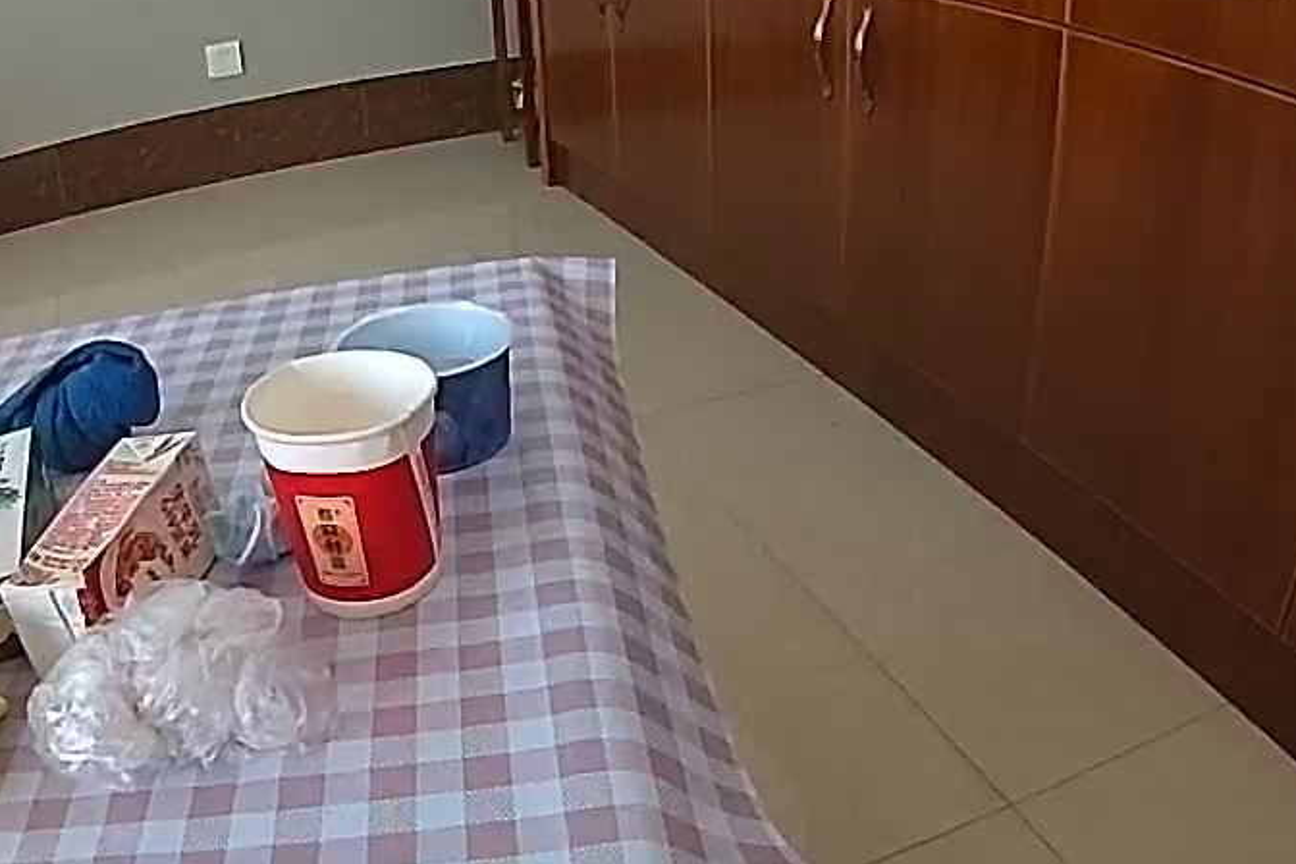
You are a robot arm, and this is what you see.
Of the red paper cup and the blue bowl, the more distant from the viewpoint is the blue bowl.
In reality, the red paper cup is 0.056m wide.
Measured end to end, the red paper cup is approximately 0.097m.
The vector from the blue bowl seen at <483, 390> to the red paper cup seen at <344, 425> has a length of 0.095m.
